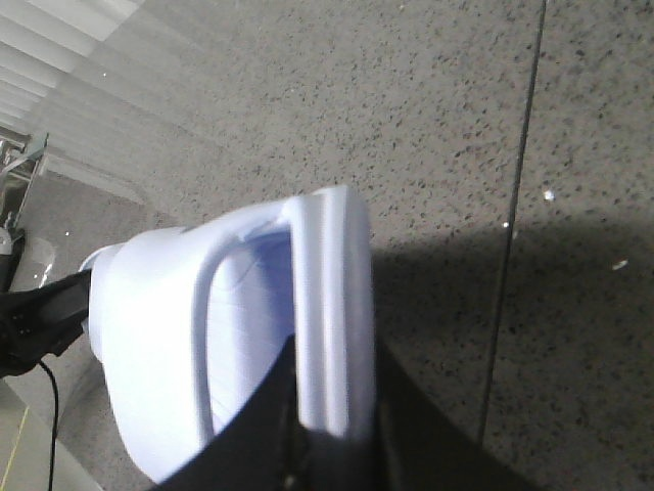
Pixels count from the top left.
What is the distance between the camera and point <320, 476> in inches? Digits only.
3
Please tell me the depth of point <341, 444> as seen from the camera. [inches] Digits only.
3
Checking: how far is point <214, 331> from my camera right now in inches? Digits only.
6
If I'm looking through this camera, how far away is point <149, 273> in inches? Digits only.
6
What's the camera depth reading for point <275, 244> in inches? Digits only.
6
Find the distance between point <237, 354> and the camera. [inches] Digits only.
6
